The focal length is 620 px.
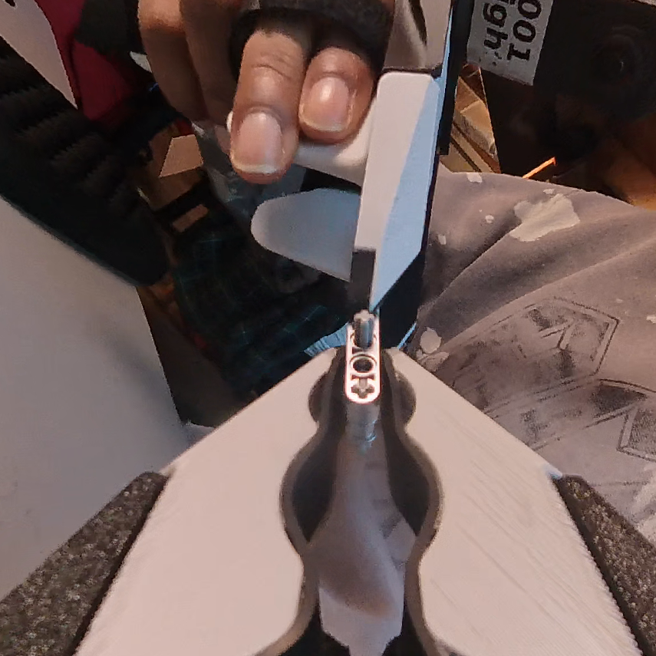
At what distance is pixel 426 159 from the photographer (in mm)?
168

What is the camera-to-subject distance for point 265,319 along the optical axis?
5.703 feet

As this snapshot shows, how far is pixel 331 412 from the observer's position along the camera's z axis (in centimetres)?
11.7

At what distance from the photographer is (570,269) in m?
0.38

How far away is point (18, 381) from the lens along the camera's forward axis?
0.22 metres

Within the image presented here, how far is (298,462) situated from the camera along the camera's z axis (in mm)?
97

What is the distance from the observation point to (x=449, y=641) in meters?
0.07

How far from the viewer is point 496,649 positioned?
0.06 metres
